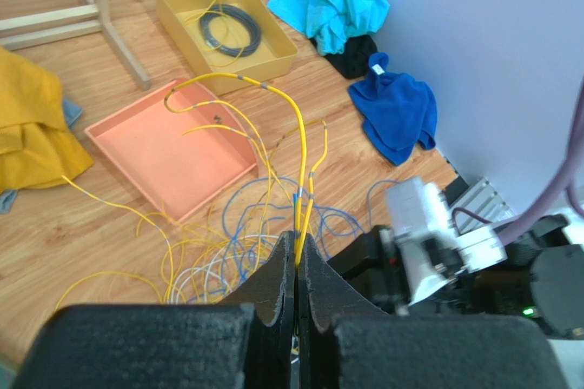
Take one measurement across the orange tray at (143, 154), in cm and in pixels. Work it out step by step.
True size ≈ 19.0 cm
Edge pixels: (143, 97), (208, 201)
Size in the image = √((208 - 143)² + (201 - 97)²) = 123 px
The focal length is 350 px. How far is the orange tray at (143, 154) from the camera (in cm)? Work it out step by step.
Distance from the camera = focal length × true size / size in the image = 350 × 19.0 / 123 = 54.1 cm
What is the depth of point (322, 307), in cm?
7.2
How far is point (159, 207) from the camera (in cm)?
48.0
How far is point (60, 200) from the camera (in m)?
0.463
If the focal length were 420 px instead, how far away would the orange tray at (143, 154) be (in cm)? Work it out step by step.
Distance from the camera = focal length × true size / size in the image = 420 × 19.0 / 123 = 64.9 cm
